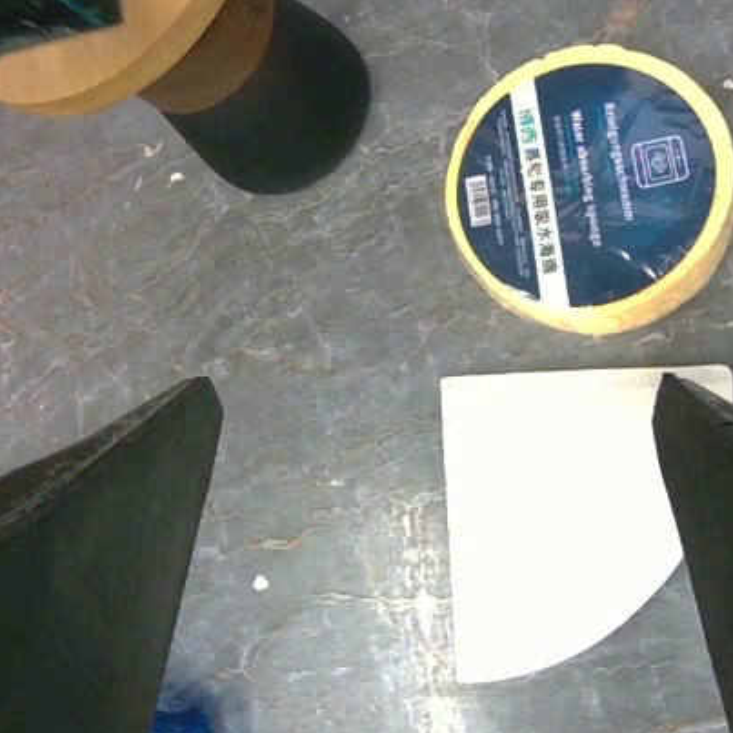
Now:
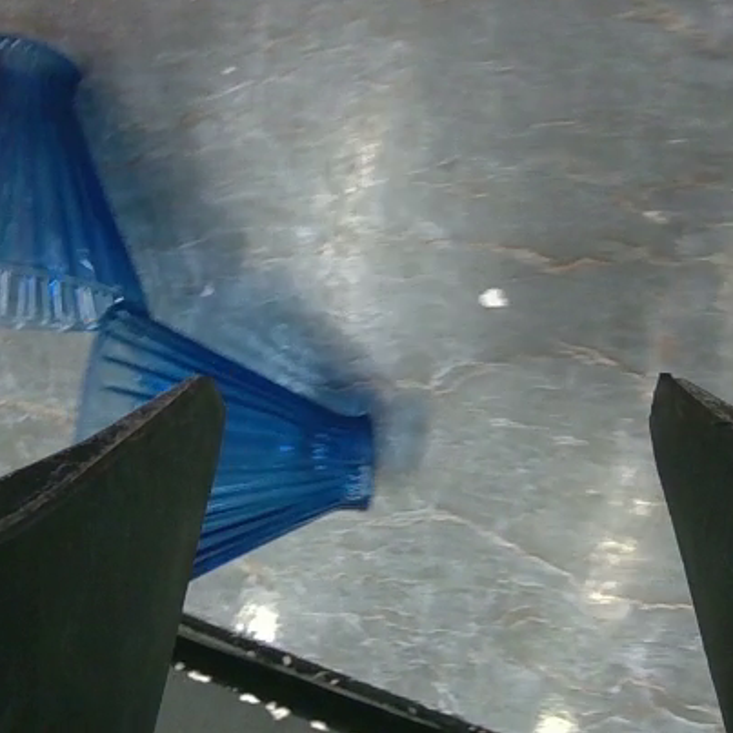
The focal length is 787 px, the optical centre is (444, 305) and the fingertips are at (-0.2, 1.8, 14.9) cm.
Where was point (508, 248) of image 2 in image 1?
[258, 543]
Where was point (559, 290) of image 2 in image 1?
[298, 558]
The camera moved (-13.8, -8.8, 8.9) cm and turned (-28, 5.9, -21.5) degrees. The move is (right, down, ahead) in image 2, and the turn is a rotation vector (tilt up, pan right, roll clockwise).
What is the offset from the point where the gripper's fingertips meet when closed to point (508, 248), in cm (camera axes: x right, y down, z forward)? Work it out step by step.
Same point in image 1: (258, 543)
Lens distortion: small
Without the rotation = (258, 543) rotated by (28, -5.9, 21.5) degrees = (167, 56)
Parallax in x = 167 - 508 = -341 px
Pixels from centre = 167 - 444 = -277 px
Depth = (focal length × move right - pixels from centre × move ahead) / parallax = (787 × (-13.8) - (-277) × 8.9) / (-341) = (-10860.6 - (-2465.3)) / (-341) = -8395.3 / (-341) = 24.6 cm
Right of the camera = (x - centre x) × depth / focal length = (508 - 444) × 24.6 / 787 = 2.0 cm
Down from the camera = (y - centre y) × depth / focal length = (248 - 305) × 24.6 / 787 = -1.8 cm
Offset = (right, down, depth) - fingertips = (2.0, -1.8, 24.6) - (-0.2, 1.8, 14.9) = (2.2, -3.6, 9.7) cm
Would the fingertips close on that exact spot? no
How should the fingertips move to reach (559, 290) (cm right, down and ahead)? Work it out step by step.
Same point in image 1: (298, 558)
Lens distortion: small
Without the rotation = (298, 558) rotated by (28, -5.9, 21.5) degrees = (204, 86)
Parallax in x = 204 - 559 = -355 px
Pixels from centre = 204 - 444 = -240 px
Depth = (focal length × move right - pixels from centre × move ahead) / parallax = (787 × (-13.8) - (-240) × 8.9) / (-355) = (-10860.6 - (-2136)) / (-355) = -8724.6 / (-355) = 24.6 cm
Right of the camera = (x - centre x) × depth / focal length = (559 - 444) × 24.6 / 787 = 3.6 cm
Down from the camera = (y - centre y) × depth / focal length = (290 - 305) × 24.6 / 787 = -0.5 cm
Offset = (right, down, depth) - fingertips = (3.6, -0.5, 24.6) - (-0.2, 1.8, 14.9) = (3.8, -2.3, 9.7) cm
Would the fingertips close on that exact spot? no
